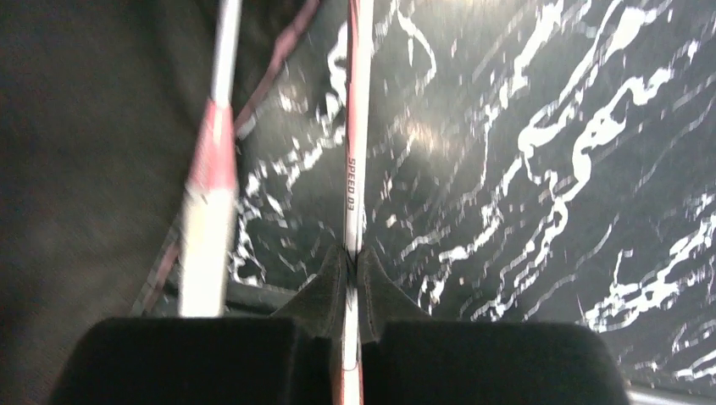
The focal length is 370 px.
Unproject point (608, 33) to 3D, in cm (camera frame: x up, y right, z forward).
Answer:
(9.6, 14.3, 20.7)

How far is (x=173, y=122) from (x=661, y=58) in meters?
0.28

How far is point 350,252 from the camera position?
0.13m

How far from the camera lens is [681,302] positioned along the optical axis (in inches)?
12.90

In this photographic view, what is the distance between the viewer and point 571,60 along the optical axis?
21.4 centimetres

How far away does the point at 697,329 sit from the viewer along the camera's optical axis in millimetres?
349

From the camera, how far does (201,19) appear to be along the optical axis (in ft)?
0.54

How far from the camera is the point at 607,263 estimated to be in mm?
299

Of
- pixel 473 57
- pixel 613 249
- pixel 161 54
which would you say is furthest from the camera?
pixel 613 249

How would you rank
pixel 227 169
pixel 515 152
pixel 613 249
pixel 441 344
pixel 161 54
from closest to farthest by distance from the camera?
pixel 441 344
pixel 161 54
pixel 227 169
pixel 515 152
pixel 613 249

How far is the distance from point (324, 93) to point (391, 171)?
67mm

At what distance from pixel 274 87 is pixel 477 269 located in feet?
0.67

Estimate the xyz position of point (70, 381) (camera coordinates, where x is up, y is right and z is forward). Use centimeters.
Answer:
(-1.5, -2.5, 3.1)

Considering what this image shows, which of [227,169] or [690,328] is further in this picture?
[690,328]

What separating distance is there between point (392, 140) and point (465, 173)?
2.22 inches

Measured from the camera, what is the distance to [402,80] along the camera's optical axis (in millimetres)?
215

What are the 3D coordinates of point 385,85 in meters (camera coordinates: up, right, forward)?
(0.069, 0.016, 0.216)

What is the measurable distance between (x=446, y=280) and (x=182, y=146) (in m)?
0.22

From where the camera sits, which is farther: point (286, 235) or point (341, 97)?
point (286, 235)

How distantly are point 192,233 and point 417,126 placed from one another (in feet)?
0.47

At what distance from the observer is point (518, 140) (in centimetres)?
23.8

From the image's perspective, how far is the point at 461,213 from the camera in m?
0.27

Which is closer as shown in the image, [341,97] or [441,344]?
[441,344]
